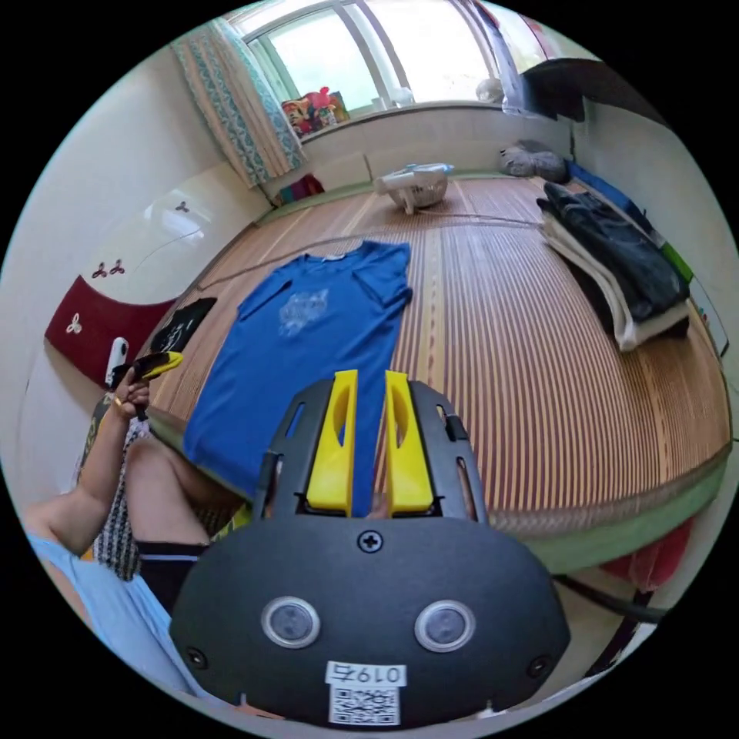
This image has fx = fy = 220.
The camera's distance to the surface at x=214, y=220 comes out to 51.0 inches.
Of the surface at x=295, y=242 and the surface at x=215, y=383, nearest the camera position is the surface at x=215, y=383.
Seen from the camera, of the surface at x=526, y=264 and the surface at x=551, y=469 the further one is the surface at x=526, y=264.
